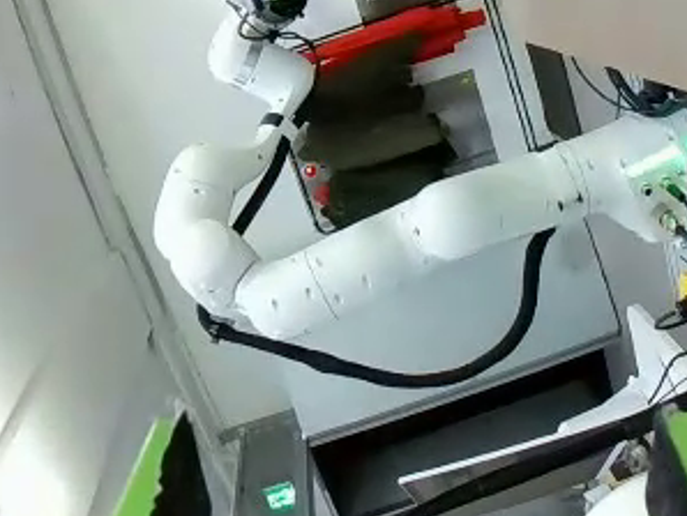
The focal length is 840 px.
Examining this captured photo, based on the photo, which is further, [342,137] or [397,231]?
[342,137]

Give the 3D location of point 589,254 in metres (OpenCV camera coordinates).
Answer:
(1.430, -0.010, 4.745)

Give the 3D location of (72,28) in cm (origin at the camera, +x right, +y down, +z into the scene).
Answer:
(-150.9, -123.6, 433.5)

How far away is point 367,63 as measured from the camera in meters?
4.398

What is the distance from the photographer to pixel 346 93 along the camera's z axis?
453.8 cm

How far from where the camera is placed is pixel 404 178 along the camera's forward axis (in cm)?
457.0

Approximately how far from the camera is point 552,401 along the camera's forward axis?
204.69 inches

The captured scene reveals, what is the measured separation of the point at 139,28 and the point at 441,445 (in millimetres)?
3149

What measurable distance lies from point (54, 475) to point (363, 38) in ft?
8.611

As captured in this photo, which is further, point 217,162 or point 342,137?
point 342,137

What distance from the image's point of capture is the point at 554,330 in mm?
4922

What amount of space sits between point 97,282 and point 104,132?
35.39 inches

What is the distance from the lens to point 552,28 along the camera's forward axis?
1.014 m

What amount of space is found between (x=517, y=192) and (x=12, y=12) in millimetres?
3551

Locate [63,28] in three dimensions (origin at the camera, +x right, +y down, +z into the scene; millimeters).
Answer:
(-1561, -1236, 4326)

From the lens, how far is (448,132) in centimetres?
470.2

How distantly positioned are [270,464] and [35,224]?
2.377 meters

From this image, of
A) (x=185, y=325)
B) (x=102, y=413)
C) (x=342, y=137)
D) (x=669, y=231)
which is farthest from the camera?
(x=185, y=325)

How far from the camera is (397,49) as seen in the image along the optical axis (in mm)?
4370

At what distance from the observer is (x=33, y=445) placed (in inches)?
120.09

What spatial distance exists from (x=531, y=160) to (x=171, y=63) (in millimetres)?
3701

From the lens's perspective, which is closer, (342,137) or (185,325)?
(342,137)

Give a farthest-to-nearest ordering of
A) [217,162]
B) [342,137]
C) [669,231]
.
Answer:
[342,137], [217,162], [669,231]
